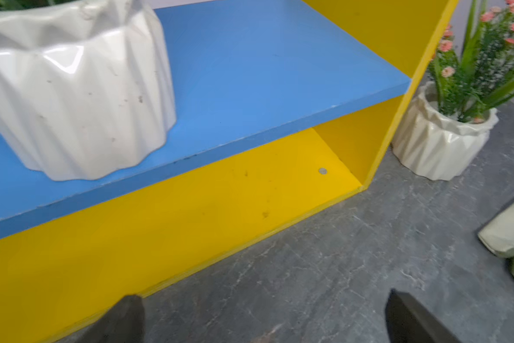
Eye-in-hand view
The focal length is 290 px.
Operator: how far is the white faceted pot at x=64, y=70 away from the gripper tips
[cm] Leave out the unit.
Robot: 11.4
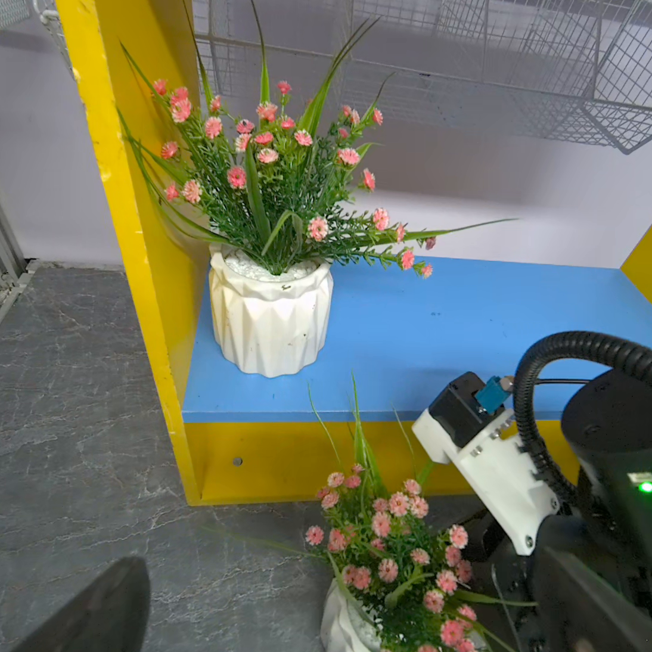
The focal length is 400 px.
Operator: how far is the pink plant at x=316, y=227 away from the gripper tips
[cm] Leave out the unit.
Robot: 14.7
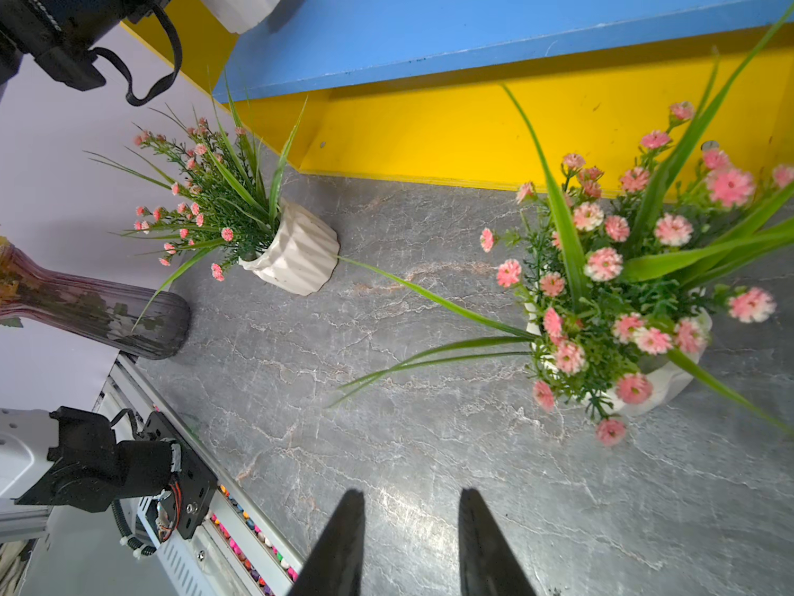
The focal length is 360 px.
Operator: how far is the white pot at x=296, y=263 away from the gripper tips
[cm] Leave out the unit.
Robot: 32.9
